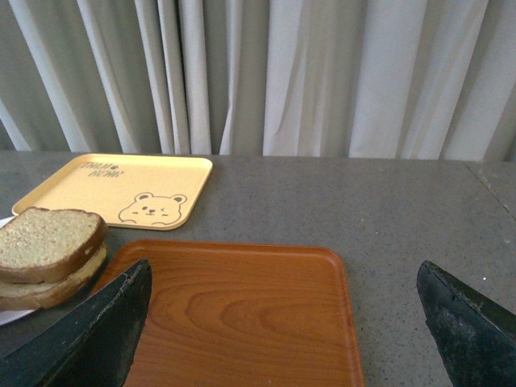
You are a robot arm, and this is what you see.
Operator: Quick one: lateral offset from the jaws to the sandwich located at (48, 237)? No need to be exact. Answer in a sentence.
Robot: The lateral shift required before the jaws line up with the sandwich located at (48, 237) is 25 centimeters left.
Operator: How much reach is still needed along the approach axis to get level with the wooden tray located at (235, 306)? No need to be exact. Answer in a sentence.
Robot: The forward offset of the wooden tray located at (235, 306) from the gripper's fingertips along the tool axis is 18 centimeters.
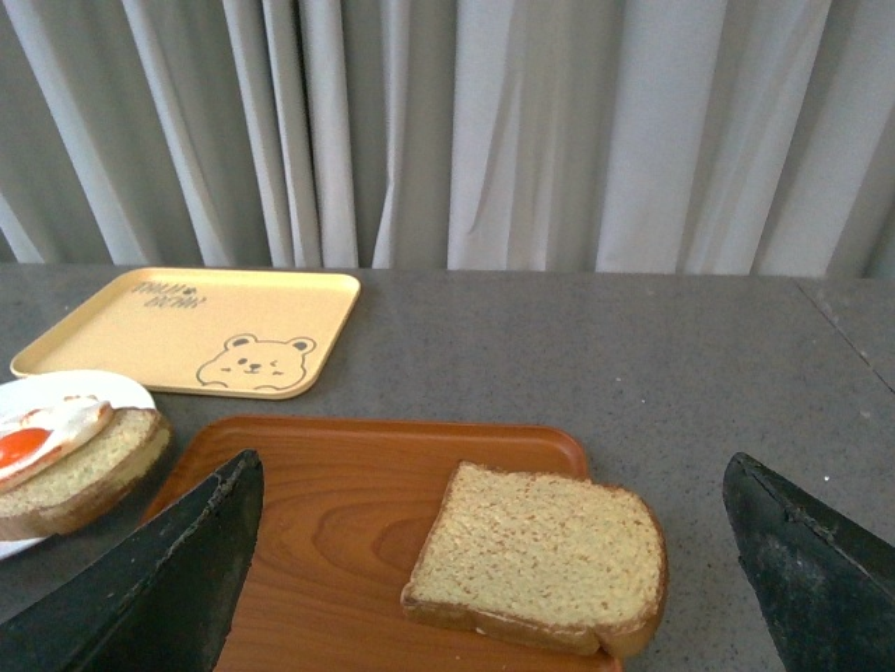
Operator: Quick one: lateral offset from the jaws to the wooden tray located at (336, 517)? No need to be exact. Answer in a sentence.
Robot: The lateral shift required before the jaws line up with the wooden tray located at (336, 517) is 9 centimeters left.
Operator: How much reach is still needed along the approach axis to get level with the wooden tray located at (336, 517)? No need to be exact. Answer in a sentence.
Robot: The forward offset of the wooden tray located at (336, 517) from the gripper's fingertips along the tool axis is 20 centimeters.
